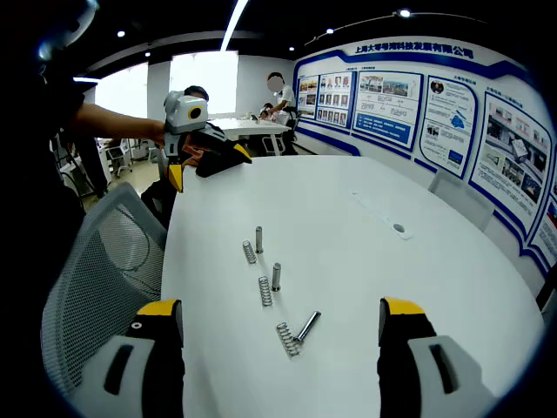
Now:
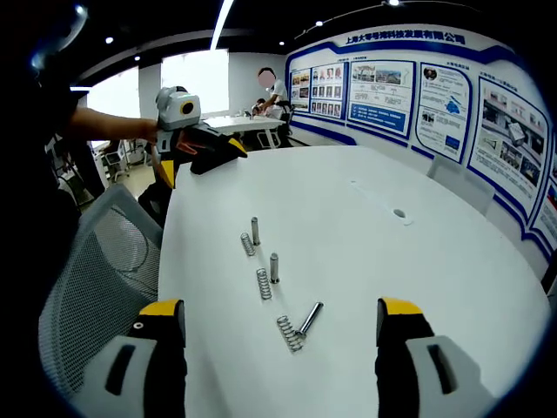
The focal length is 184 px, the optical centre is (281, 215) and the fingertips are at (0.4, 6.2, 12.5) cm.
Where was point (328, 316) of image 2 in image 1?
[326, 324]
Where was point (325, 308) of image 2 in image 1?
[322, 317]
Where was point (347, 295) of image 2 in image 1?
[345, 305]
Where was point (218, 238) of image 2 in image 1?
[220, 243]
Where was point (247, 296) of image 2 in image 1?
[248, 302]
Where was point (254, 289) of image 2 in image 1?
[255, 296]
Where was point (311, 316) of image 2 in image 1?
[308, 324]
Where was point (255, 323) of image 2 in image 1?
[255, 328]
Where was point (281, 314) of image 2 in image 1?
[281, 321]
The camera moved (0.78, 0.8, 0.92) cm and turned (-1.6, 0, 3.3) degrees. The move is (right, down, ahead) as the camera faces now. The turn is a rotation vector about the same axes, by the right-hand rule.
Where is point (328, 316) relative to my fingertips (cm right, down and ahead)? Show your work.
In image 1: (326, 324)
Lens distortion: too large to triangulate
Estimated depth: about 22.5 cm
Right of the camera: about 6.6 cm
Down from the camera: about 14.2 cm
Offset = (right, down, depth) - fingertips = (6.6, 14.2, 22.5) - (0.4, 6.2, 12.5) = (6.2, 8.0, 10.0) cm
Would the fingertips close on that exact spot? no
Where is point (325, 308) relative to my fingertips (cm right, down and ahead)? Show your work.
In image 1: (322, 317)
Lens distortion: too large to triangulate
Estimated depth: about 23.7 cm
Right of the camera: about 6.3 cm
Down from the camera: about 13.4 cm
Offset = (right, down, depth) - fingertips = (6.3, 13.4, 23.7) - (0.4, 6.2, 12.5) = (5.9, 7.2, 11.2) cm
Would the fingertips close on that exact spot? no
